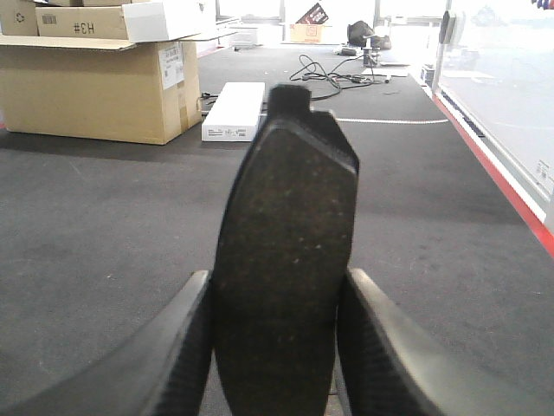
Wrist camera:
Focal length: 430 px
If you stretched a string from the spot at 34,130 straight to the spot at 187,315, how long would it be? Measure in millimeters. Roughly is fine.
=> 1229 millimeters
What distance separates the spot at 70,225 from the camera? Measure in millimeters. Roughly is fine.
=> 702 millimeters
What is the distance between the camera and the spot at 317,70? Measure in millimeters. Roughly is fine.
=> 2194 millimeters
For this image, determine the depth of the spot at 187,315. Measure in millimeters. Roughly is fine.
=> 93 millimeters
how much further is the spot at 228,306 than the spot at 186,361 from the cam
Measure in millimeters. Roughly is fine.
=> 33 millimeters
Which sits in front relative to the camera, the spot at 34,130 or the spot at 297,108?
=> the spot at 297,108
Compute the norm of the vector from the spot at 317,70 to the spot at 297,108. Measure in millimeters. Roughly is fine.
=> 2178 millimeters
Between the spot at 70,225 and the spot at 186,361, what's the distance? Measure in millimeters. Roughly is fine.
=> 692 millimeters
